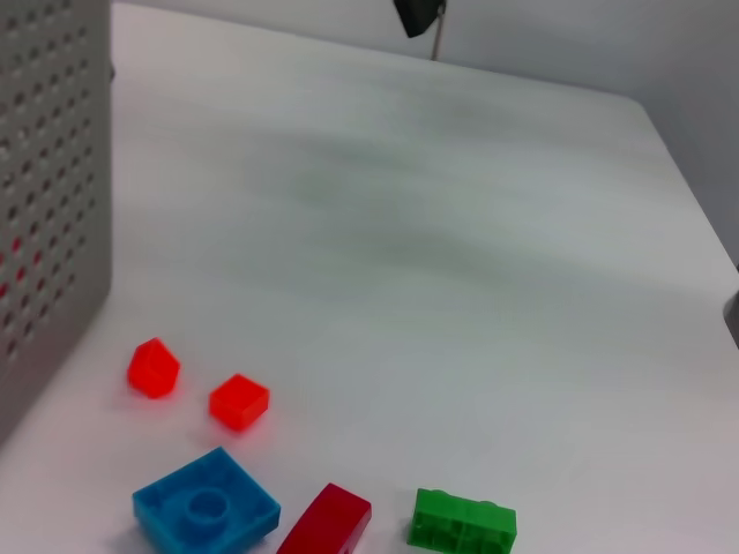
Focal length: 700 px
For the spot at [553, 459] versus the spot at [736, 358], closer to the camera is the spot at [553, 459].
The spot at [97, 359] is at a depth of 10.9 inches.
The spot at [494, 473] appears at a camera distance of 10.0 inches.
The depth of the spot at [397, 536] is 8.9 inches.
